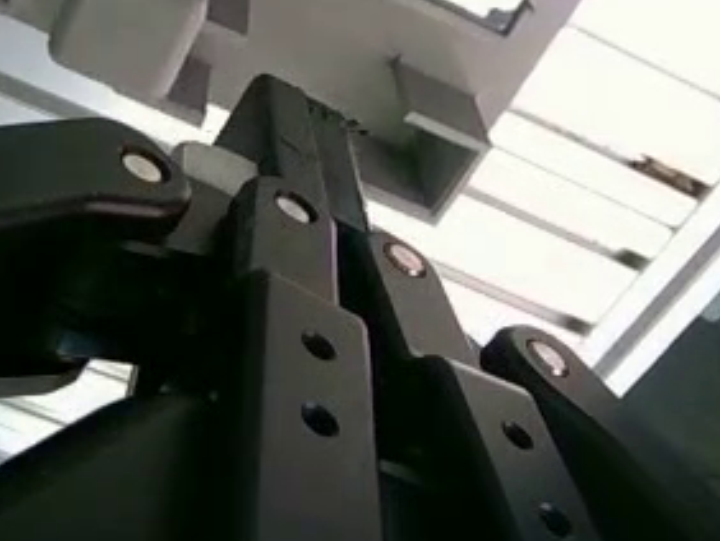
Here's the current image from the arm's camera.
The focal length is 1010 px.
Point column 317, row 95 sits 38 centimetres from the camera.
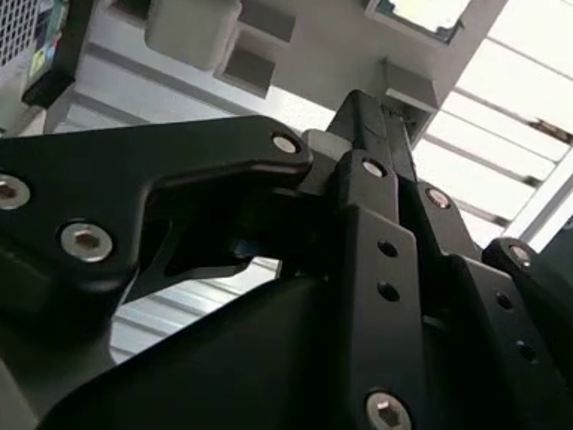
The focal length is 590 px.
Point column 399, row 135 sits 16 centimetres from the camera.
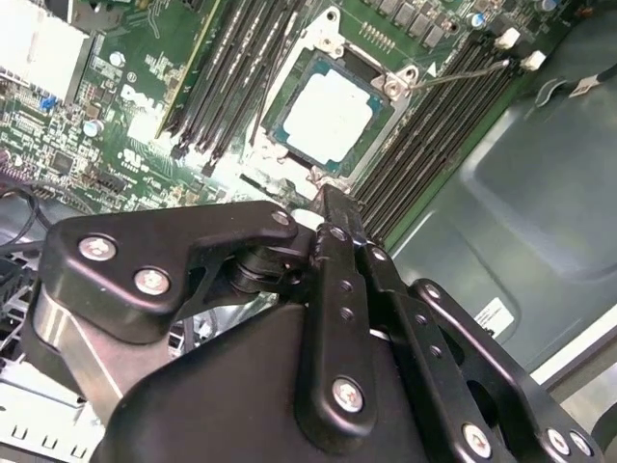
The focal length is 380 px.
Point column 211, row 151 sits 24 centimetres from the camera.
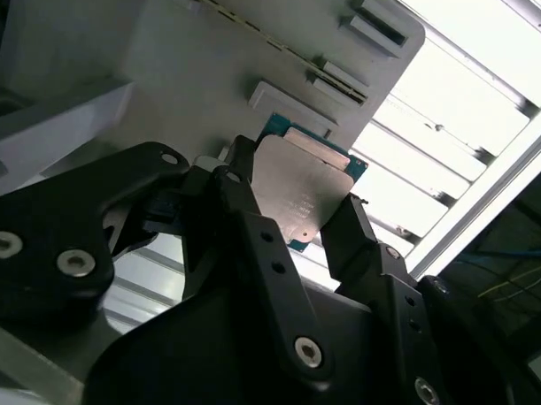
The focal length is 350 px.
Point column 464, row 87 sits 23 centimetres from the camera.
